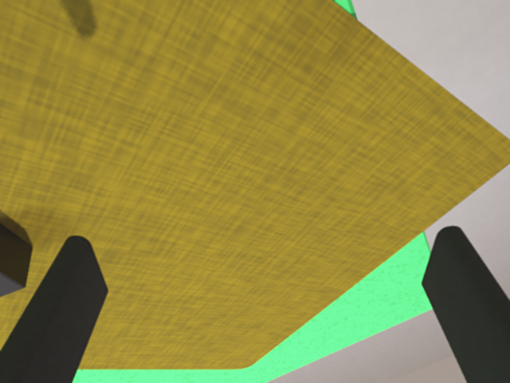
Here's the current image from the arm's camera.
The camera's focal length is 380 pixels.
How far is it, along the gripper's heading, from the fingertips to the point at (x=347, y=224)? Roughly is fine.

113 mm

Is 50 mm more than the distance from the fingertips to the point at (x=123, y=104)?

no

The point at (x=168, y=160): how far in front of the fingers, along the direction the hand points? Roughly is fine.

75 mm

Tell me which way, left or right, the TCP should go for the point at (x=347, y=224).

right

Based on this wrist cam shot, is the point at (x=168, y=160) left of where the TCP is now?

yes

